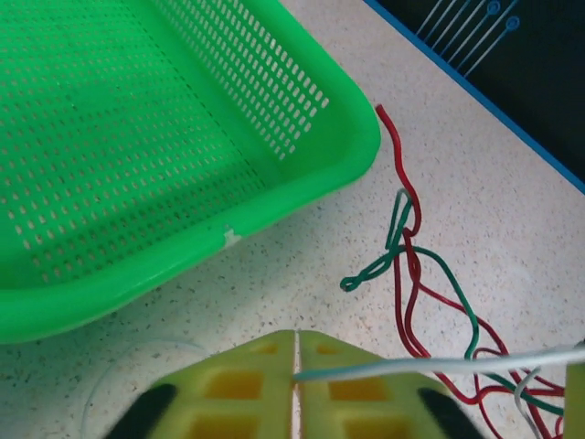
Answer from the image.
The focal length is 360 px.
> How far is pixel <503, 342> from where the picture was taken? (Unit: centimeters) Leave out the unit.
30.8
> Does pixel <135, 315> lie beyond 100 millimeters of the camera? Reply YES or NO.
YES
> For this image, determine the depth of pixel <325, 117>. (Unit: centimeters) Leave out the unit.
25.8
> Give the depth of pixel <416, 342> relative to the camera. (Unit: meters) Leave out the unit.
0.274
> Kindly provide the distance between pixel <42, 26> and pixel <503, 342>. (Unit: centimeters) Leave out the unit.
48.0
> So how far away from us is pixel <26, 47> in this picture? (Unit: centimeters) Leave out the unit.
28.2
